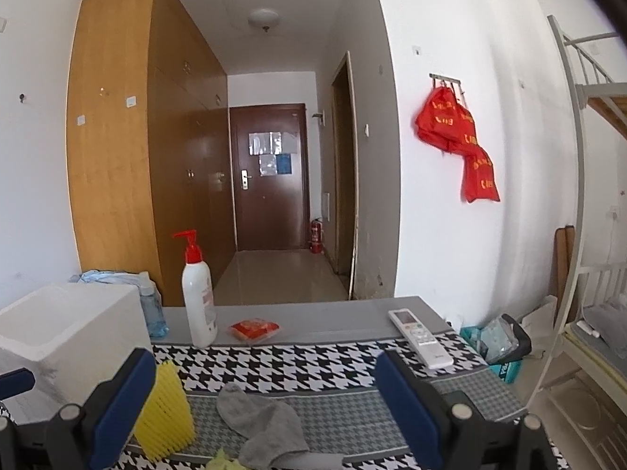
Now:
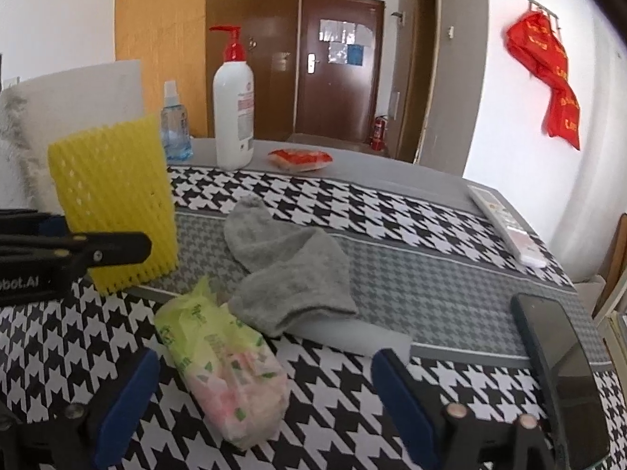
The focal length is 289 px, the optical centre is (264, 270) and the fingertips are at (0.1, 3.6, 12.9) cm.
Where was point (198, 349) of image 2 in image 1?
out of view
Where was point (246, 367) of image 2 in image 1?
out of view
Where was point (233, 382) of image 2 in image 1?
out of view
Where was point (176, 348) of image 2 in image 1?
out of view
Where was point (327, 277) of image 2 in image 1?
[289, 434]
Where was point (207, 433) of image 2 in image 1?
out of view
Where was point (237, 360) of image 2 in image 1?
out of view
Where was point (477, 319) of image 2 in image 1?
[391, 428]
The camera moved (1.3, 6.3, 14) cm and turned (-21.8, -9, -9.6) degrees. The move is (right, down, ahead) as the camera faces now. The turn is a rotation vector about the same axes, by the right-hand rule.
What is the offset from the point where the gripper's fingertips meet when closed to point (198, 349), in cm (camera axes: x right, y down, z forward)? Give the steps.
Match in image 1: out of view, so can't triangulate
Estimated depth ~ 12.0 cm
Right of the camera ~ -2.9 cm
Down from the camera ~ 3.4 cm
Offset = (right, down, depth) - fingertips = (-2.9, 3.4, 12.0) - (0.1, 3.6, 12.9) = (-3.0, -0.2, -0.9) cm
Would the fingertips close on that exact spot? maybe
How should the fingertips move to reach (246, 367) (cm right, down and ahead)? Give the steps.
Match in image 1: out of view, so can't triangulate
Estimated depth ~ 11.8 cm
Right of the camera ~ -0.8 cm
Down from the camera ~ 4.1 cm
Offset = (right, down, depth) - fingertips = (-0.8, 4.1, 11.8) - (0.1, 3.6, 12.9) = (-0.9, 0.5, -1.1) cm
Would the fingertips close on that exact spot? yes
